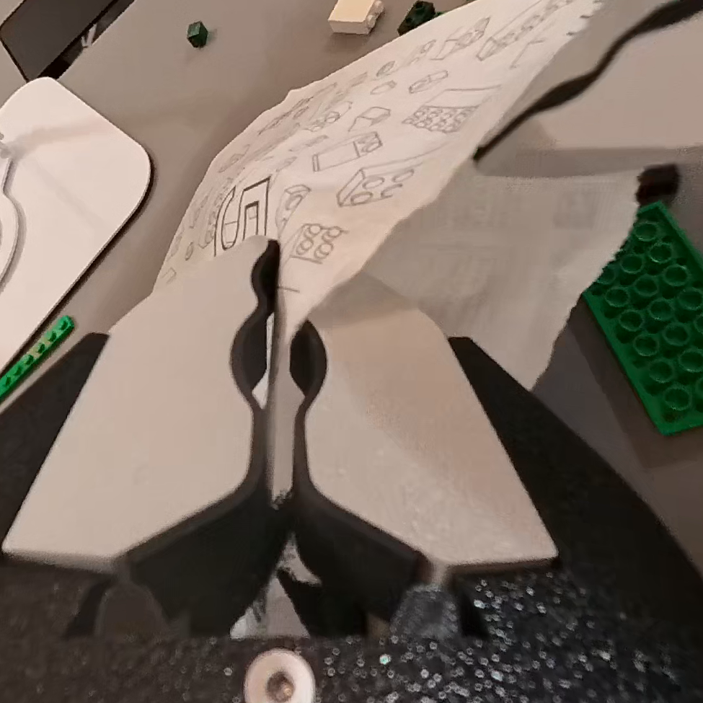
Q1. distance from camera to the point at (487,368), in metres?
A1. 0.094 m

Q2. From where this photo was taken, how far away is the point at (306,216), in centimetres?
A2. 11.8 cm

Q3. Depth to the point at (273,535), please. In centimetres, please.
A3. 18.2 cm

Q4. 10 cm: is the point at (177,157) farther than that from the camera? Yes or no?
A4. Yes

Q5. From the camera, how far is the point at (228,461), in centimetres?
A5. 7.5 cm

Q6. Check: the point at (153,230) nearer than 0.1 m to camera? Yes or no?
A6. No

